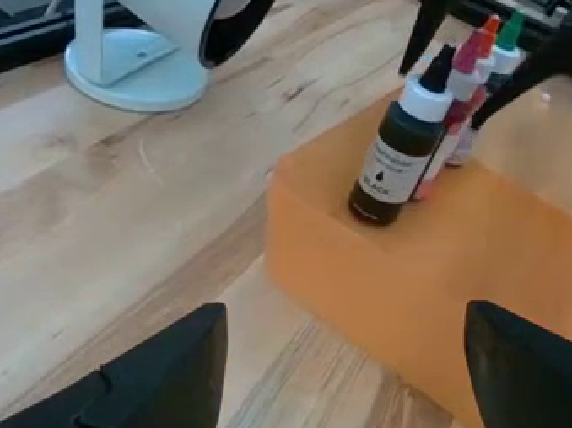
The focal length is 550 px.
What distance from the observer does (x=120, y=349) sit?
263 mm

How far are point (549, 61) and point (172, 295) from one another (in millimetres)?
233

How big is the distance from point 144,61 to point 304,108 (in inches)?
5.22

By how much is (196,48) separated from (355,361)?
8.28 inches

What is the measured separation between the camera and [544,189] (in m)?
0.45

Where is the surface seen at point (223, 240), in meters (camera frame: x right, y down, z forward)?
(-0.037, 0.016, 0.330)

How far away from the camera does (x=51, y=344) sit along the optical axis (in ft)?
0.84

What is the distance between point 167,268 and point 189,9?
0.15 m

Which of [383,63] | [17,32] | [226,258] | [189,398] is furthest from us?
[383,63]

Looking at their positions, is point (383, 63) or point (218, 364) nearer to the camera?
point (218, 364)

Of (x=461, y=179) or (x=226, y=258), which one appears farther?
(x=461, y=179)

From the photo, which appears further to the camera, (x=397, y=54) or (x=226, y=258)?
(x=397, y=54)

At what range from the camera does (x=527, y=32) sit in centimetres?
70.2

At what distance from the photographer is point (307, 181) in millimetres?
310

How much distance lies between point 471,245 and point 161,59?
27.4cm

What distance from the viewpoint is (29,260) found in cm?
28.8

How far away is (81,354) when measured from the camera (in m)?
0.26

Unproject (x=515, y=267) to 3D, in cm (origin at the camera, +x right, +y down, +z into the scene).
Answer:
(16.0, 3.7, 37.6)

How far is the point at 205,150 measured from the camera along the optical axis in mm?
388

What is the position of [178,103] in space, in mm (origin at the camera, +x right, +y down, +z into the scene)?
(-80, -82, 410)

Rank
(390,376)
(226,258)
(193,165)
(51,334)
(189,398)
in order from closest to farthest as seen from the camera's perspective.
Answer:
(189,398)
(51,334)
(390,376)
(226,258)
(193,165)

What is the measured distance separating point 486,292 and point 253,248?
0.506 ft

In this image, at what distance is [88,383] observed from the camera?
0.235 feet
